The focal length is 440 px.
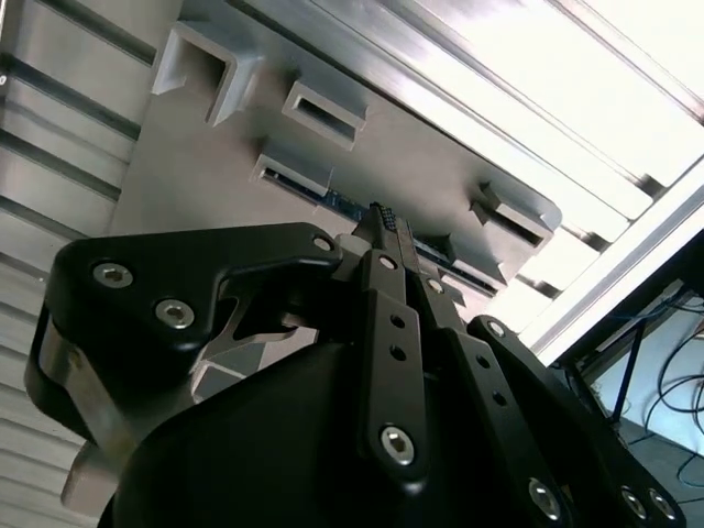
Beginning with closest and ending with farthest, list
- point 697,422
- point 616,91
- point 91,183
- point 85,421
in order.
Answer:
1. point 85,421
2. point 616,91
3. point 91,183
4. point 697,422

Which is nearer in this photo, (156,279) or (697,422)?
(156,279)

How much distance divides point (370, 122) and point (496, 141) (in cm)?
6.5

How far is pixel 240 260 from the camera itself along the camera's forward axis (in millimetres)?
96

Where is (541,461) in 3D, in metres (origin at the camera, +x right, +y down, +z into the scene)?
(0.033, 0.035, 0.075)

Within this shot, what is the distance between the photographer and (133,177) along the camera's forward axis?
231mm

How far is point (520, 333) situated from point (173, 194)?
229 millimetres

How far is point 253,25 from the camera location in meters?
0.193

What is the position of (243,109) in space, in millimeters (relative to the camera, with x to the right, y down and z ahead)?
(-52, -74, 211)

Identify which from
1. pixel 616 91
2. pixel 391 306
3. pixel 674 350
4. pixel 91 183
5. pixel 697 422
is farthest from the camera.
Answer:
pixel 697 422

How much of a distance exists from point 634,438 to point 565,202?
163.6cm

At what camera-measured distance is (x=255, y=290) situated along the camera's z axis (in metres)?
0.103

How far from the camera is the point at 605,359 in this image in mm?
1159

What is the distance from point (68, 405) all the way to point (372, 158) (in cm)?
17.3

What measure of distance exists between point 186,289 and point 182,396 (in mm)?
19

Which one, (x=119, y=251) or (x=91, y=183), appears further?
(x=91, y=183)

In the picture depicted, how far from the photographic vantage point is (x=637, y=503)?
0.255ft

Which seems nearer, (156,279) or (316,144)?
(156,279)

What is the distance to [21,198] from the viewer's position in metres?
0.245

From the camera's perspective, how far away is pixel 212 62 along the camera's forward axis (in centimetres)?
19.1

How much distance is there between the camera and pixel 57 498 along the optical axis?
0.393 metres

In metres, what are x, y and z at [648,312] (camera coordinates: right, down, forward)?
(0.695, 0.121, 1.005)

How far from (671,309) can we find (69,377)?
1.326m
